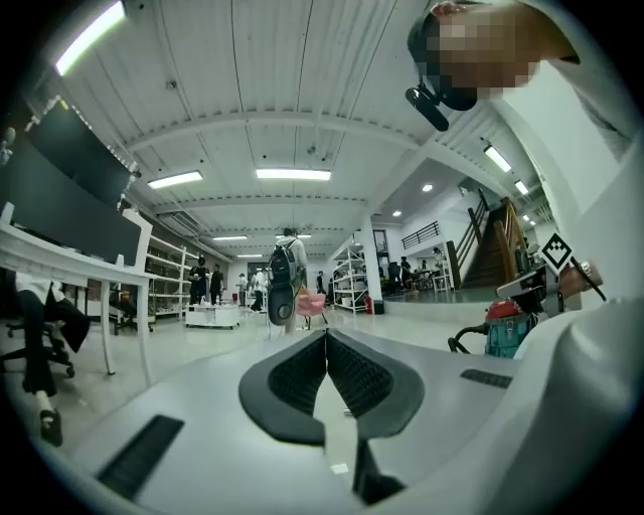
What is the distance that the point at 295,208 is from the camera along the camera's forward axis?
402.6cm

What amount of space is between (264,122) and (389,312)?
403.1cm

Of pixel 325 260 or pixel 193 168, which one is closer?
pixel 193 168

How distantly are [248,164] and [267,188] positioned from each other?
77.1cm

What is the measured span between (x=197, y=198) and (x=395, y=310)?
5.222 m

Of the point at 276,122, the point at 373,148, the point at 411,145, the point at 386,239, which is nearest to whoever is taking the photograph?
the point at 276,122

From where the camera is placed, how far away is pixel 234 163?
2.236 metres

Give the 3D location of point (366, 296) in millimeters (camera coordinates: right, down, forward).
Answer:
(1189, 1080, 3969)

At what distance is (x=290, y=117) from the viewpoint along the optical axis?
4.794ft

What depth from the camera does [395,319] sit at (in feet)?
8.544

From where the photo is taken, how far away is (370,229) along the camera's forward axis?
3985 mm

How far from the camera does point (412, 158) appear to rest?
2.099 metres

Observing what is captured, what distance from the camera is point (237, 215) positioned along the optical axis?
13.141 ft

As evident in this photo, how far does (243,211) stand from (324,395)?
14.287 feet

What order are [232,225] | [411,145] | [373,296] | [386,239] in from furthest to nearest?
1. [386,239]
2. [232,225]
3. [373,296]
4. [411,145]

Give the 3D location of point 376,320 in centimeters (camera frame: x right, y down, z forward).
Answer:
(105.3, 125.2, 275.6)

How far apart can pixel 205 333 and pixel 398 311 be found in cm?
358.5

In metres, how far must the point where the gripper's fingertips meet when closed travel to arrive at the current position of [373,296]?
3.825

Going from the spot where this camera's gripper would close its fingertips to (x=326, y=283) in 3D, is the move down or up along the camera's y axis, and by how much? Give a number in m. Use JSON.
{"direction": "down", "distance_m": 0.963}

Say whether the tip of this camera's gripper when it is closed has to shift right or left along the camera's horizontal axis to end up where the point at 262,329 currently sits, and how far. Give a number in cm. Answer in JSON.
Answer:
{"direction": "left", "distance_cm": 112.2}

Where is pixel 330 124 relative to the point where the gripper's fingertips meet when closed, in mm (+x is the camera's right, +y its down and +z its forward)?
(88, -1746, 1464)

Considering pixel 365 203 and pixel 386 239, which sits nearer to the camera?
pixel 365 203

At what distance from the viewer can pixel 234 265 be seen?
512.0cm

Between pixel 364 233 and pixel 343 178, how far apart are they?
1613 mm

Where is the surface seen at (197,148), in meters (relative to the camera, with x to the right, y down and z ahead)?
(-2.020, -1.751, 1.715)

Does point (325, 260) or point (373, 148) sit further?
point (325, 260)

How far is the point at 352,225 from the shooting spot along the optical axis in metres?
5.085
